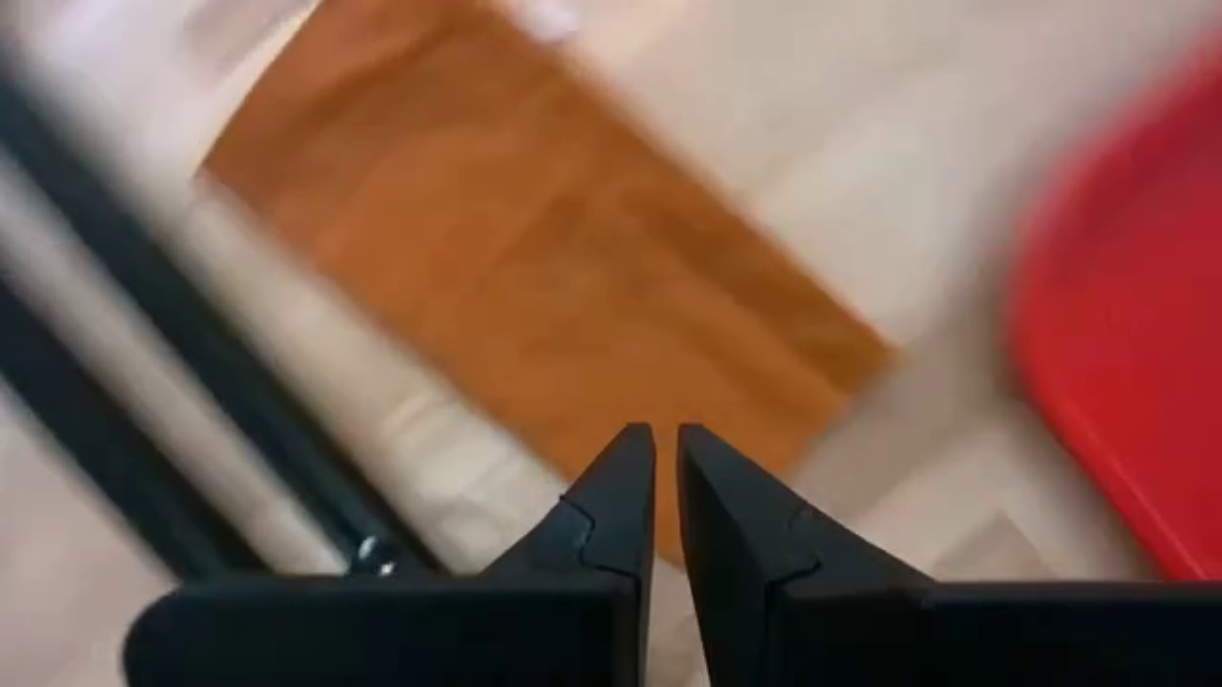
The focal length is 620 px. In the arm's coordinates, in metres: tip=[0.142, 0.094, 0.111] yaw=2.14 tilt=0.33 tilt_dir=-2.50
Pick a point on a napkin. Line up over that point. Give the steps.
Napkin: pixel (535, 249)
Where the gripper would land: (652, 394)
Gap right in the image ≈ -0.042 m
Gap up in the image ≈ 0.052 m
Image right, in the arm's axes = (cos(yaw), sin(yaw)) = (cos(2.14), sin(2.14)) = (-0.539, 0.842)
Image up, in the arm's axes = (-sin(yaw), cos(yaw)) = (-0.842, -0.539)
Move = gap right × image right + gap up × image up = -0.042 × (-0.539, 0.842) + 0.052 × (-0.842, -0.539) = (-0.021, -0.063) m
New position = tip + move = (0.142, 0.094) + (-0.021, -0.063) = (0.121, 0.031) m
Distance to move = √((-0.021)² + (-0.063)²) = 0.066 m
Lined up before the move (within 0.02 m)? 0.066 ≥ 0.02, so no
